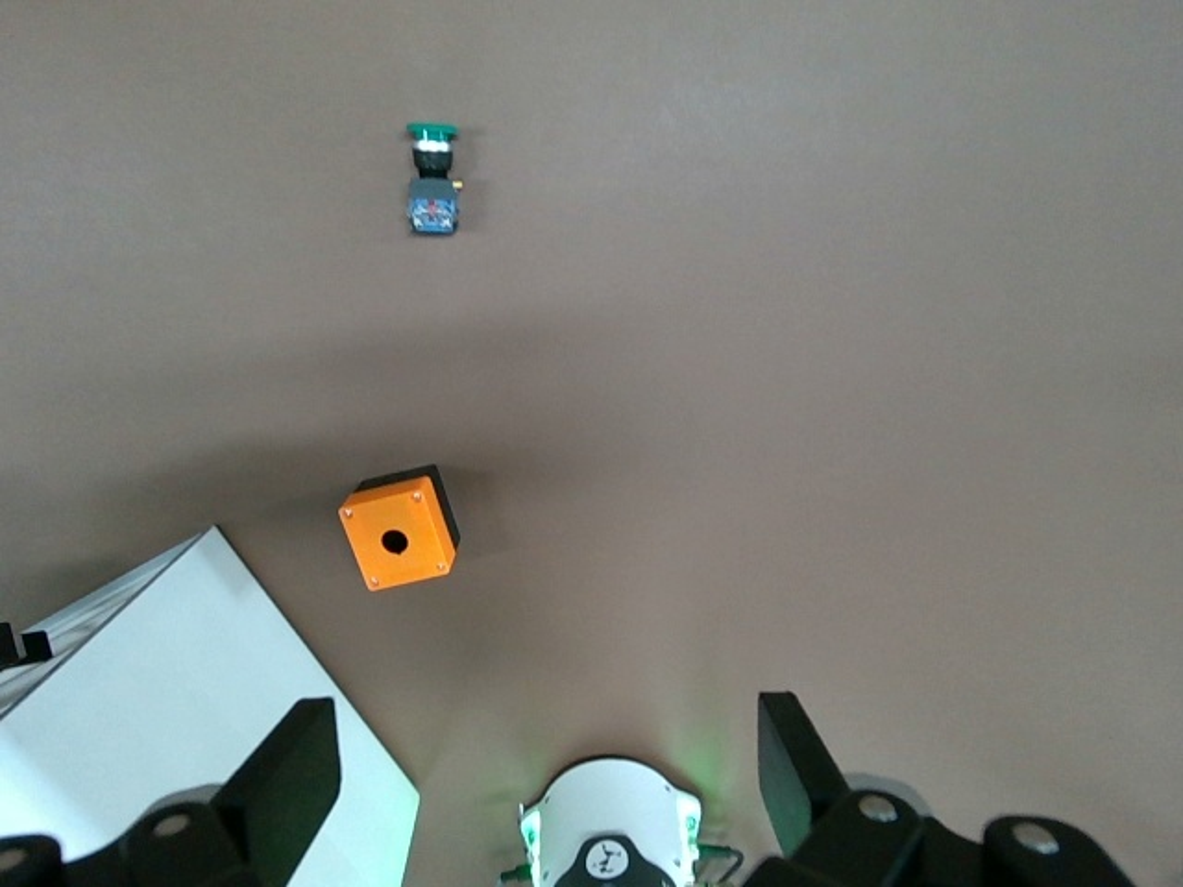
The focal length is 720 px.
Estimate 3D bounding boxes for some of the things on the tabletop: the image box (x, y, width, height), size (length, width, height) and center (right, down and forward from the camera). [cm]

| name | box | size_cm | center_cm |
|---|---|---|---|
| orange box | [338, 466, 122, 125] | [8.6, 8.3, 6.3] | [-15.8, 6.5, 61.5] |

